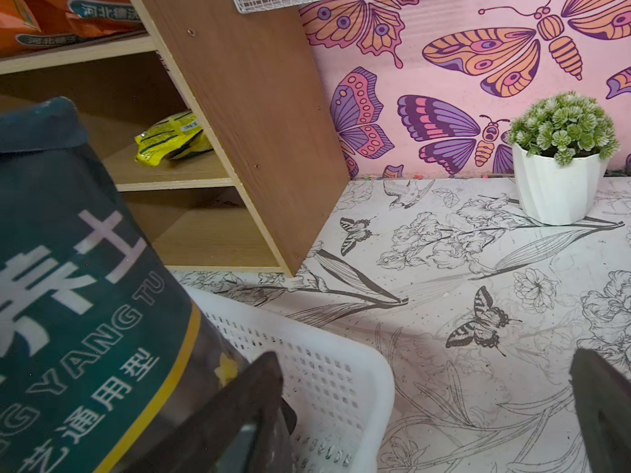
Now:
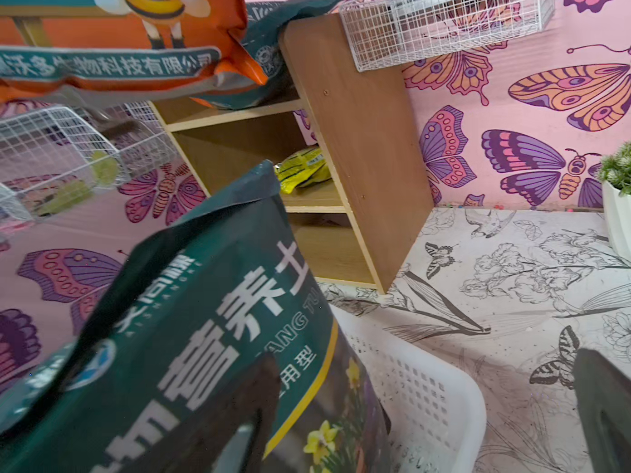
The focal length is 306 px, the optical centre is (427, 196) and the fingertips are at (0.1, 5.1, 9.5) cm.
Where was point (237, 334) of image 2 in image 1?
[3, 348]
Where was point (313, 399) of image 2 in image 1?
[156, 416]
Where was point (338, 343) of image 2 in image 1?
[200, 337]
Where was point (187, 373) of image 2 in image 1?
out of view
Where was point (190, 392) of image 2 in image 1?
out of view
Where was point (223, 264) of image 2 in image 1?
out of view
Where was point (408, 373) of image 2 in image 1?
[311, 360]
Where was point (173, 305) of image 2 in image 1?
out of view
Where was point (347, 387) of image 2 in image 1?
[217, 389]
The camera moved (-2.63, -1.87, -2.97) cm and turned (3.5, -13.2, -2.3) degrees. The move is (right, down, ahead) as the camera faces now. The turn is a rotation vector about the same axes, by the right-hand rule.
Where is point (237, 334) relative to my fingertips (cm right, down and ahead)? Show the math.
In image 1: (3, 348)
Lens distortion: small
Corrected for the turn = (3, 348) rotated by (-3.5, 13.2, 2.3) degrees = (150, 321)
Disparity in x = 150 - 237 = -87 px
Pixels from centre = 150 - 427 = -277 px
Depth = (focal length × move right - pixels from centre × move ahead) / disparity = (306 × (-2.63) - (-277) × (-2.97)) / (-87) = (-804.78 - 822.69) / (-87) = -1627.47 / (-87) = 18.7 cm
Right of the camera ≈ -11.6 cm
Down from the camera ≈ 7.9 cm
From the fingertips = (right, down, depth) - fingertips = (-11.6, 7.9, 18.7) - (0.1, 5.1, 9.5) = (-11.7, 2.8, 9.2) cm
Is that point where the fingertips would close? no
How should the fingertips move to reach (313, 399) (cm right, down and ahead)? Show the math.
In image 1: (156, 416)
Lens distortion: small
Corrected for the turn = (156, 416) rotated by (-3.5, 13.2, 2.3) degrees = (247, 399)
Disparity in x = 247 - 313 = -66 px
Pixels from centre = 247 - 427 = -180 px
Depth = (focal length × move right - pixels from centre × move ahead) / disparity = (306 × (-2.63) - (-180) × (-2.97)) / (-66) = (-804.78 - 534.6) / (-66) = -1339.38 / (-66) = 20.3 cm
Right of the camera ≈ -7.6 cm
Down from the camera ≈ 12.6 cm
From the fingertips = (right, down, depth) - fingertips = (-7.6, 12.6, 20.3) - (0.1, 5.1, 9.5) = (-7.7, 7.5, 10.8) cm
Is that point where the fingertips would close? no
